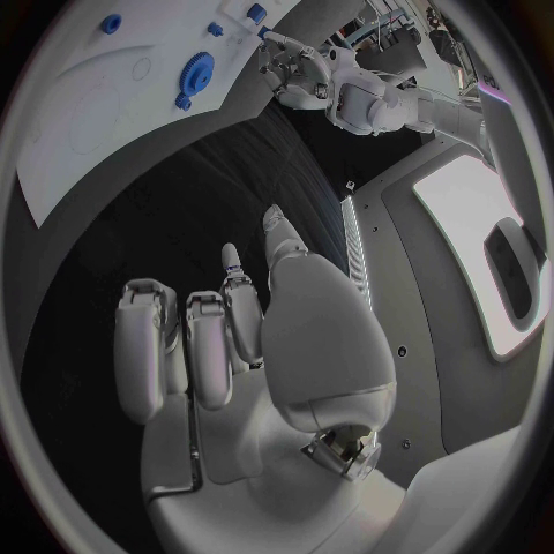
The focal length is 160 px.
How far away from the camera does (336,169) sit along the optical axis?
2.437m

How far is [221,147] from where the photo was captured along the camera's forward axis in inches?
30.45

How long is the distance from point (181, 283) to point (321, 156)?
9.130 ft

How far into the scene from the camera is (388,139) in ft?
5.659

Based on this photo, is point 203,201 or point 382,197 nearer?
point 203,201

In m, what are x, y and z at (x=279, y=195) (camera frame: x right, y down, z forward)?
(0.053, -0.479, 1.089)

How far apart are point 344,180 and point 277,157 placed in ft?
6.376

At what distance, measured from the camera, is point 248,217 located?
31.50 inches

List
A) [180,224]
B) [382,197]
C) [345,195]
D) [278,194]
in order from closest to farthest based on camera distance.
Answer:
[180,224] → [278,194] → [382,197] → [345,195]

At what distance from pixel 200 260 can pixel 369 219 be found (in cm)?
234.7

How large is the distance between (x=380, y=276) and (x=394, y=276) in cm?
16.8

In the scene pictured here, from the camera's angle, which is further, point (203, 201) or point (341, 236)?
point (341, 236)

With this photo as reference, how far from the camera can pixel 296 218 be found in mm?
1168

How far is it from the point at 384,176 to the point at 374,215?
79.4 cm

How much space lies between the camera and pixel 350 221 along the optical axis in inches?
91.87

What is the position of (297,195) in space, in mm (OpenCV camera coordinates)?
(218, -580, 1309)

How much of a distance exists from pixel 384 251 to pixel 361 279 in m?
0.428

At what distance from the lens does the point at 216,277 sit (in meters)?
0.589

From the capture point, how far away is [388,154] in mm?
1896

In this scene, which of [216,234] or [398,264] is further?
[398,264]

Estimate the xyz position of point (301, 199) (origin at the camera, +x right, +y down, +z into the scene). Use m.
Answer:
(0.268, -0.574, 1.356)

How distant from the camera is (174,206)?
518 mm

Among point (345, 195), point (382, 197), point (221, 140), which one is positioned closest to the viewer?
point (221, 140)
